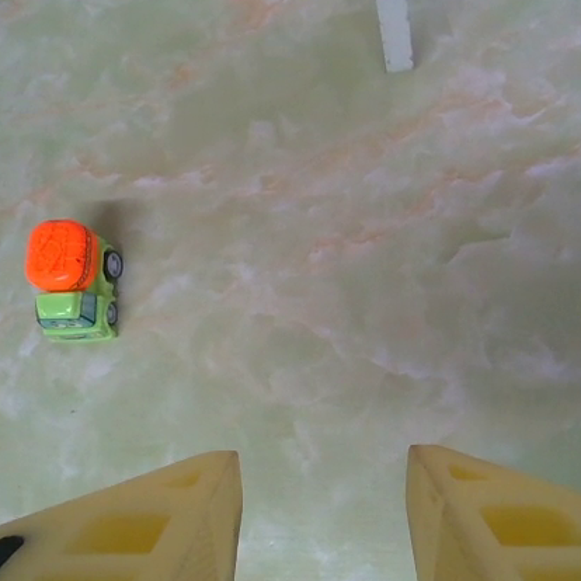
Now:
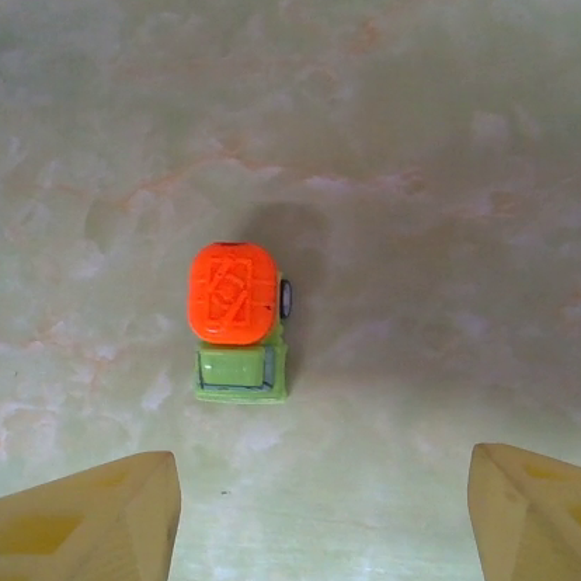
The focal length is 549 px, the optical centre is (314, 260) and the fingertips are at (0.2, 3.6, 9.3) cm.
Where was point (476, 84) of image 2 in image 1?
[252, 102]
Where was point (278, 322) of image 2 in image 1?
[100, 277]
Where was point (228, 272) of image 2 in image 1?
[49, 238]
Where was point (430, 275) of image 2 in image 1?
[217, 240]
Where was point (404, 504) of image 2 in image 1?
[197, 407]
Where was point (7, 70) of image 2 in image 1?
out of view
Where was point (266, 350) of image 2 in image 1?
[85, 295]
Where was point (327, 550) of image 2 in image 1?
[143, 446]
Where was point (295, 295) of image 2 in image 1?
[125, 263]
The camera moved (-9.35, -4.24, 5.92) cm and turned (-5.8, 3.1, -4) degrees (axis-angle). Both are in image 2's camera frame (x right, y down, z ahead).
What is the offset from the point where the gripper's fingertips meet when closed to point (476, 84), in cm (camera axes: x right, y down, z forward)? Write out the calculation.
In image 1: (252, 102)
Lens distortion: small
Without the rotation = (252, 102) rotated by (5.8, -3.1, 4) degrees = (233, 33)
Parallax in x = 233 - 476 = -243 px
Pixels from centre = 233 - 314 = -81 px
Depth = (focal length * move right - pixels from centre * move ahead) / parallax = (549 * (-9.35) - (-81) * 5.92) / (-243) = (-5133.15 - (-479.52)) / (-243) = -4653.63 / (-243) = 19.2 cm
Right of the camera = (x - centre x) * depth / focal length = (476 - 314) * 19.2 / 549 = 5.7 cm
Down from the camera = (y - centre y) * depth / focal length = (84 - 260) * 19.2 / 549 = -6.2 cm
From the fingertips = (right, down, depth) - fingertips = (5.7, -6.2, 19.2) - (0.2, 3.6, 9.3) = (5.5, -9.8, 9.9) cm
Between the fingers? no
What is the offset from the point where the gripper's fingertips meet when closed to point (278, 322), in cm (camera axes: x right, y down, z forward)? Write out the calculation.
In image 1: (100, 277)
Lens distortion: small
Without the rotation = (100, 277) rotated by (5.8, -3.1, 4) degrees = (65, 205)
Parallax in x = 65 - 278 = -213 px
Pixels from centre = 65 - 314 = -249 px
Depth = (focal length * move right - pixels from centre * move ahead) / parallax = (549 * (-9.35) - (-249) * 5.92) / (-213) = (-5133.15 - (-1474.08)) / (-213) = -3659.07 / (-213) = 17.2 cm
Right of the camera = (x - centre x) * depth / focal length = (278 - 314) * 17.2 / 549 = -1.1 cm
Down from the camera = (y - centre y) * depth / focal length = (322 - 260) * 17.2 / 549 = 1.9 cm
From the fingertips = (right, down, depth) - fingertips = (-1.1, 1.9, 17.2) - (0.2, 3.6, 9.3) = (-1.3, -1.7, 7.9) cm
Between the fingers? no
